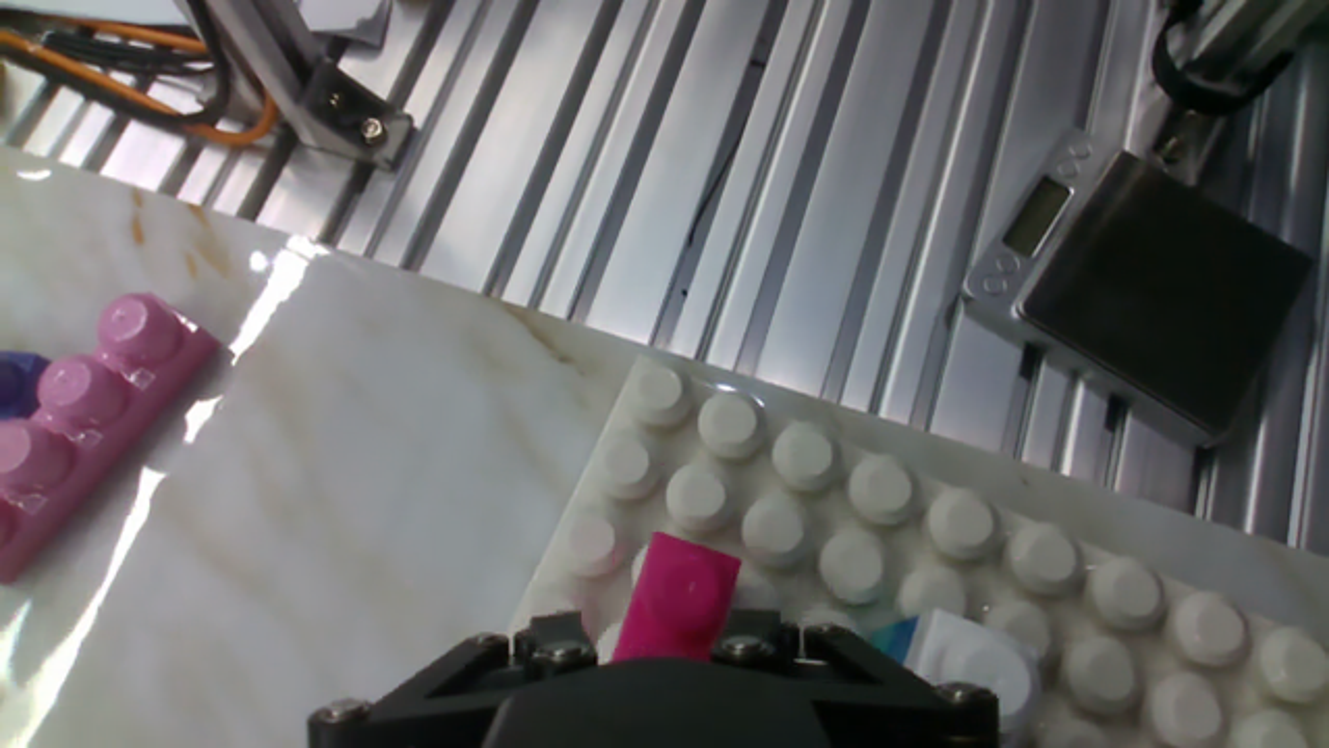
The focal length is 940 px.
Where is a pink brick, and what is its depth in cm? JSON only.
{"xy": [109, 391], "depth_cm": 37.1}
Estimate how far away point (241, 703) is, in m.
0.365
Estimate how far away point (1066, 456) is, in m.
0.407
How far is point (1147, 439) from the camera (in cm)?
41.0
